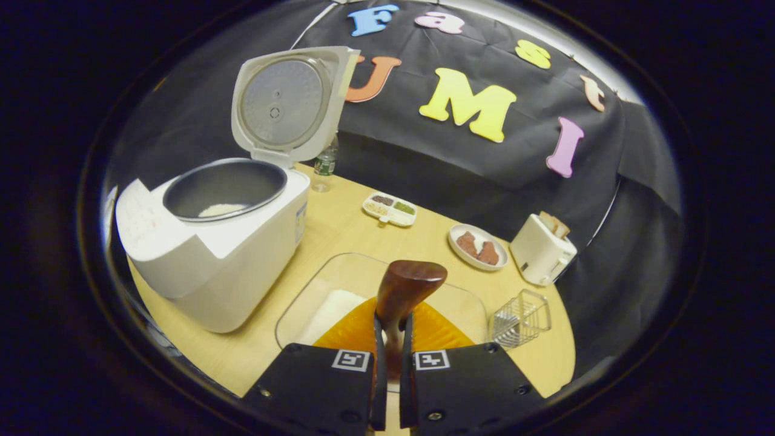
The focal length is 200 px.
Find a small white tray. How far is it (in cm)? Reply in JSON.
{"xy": [396, 217], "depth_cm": 54.7}
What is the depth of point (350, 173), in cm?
79.1
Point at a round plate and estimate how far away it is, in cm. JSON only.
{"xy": [458, 229], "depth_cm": 58.2}
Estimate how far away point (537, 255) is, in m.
0.420
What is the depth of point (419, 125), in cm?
66.1
